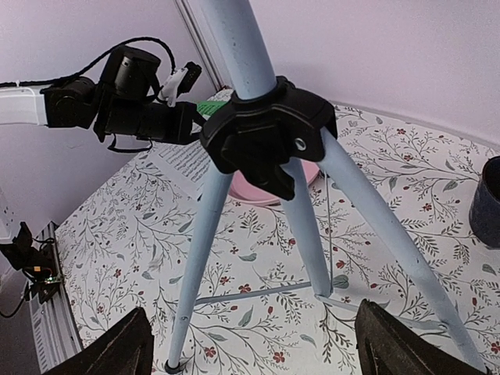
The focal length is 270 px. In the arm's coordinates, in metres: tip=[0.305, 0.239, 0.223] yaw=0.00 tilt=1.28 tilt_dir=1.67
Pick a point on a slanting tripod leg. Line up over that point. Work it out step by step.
Slanting tripod leg: pixel (217, 183)
Going straight down, the gripper lands at: (318, 373)
Offset right in the picture ≈ -0.011 m
Offset up in the picture ≈ 0.064 m
Picture right, in the arm's axes = (cos(yaw), sin(yaw)) = (cos(0.00), sin(0.00)) = (1.000, 0.000)
Picture up, in the arm's axes = (-sin(yaw), cos(yaw)) = (0.000, 1.000)
Move = offset right * picture right + offset up * picture up = -0.011 * (1.000, 0.000) + 0.064 * (0.000, 1.000) = (-0.011, 0.064) m
New position = tip + move = (0.305, 0.239) + (-0.011, 0.064) = (0.294, 0.303) m
Distance to move = sqrt((-0.011)^2 + 0.064^2) = 0.065 m
Lined up to begin with (within 0.02 m)? 0.065 >= 0.02, so no
